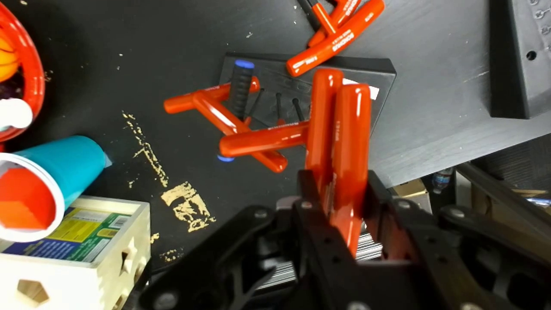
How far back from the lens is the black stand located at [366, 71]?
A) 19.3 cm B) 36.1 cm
B

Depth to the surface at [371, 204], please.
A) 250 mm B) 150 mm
B

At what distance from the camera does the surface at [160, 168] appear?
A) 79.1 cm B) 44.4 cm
B

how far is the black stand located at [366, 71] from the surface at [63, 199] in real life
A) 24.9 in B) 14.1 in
B

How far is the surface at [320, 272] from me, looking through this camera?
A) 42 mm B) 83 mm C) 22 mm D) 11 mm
B

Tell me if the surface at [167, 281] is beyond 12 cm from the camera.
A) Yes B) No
B

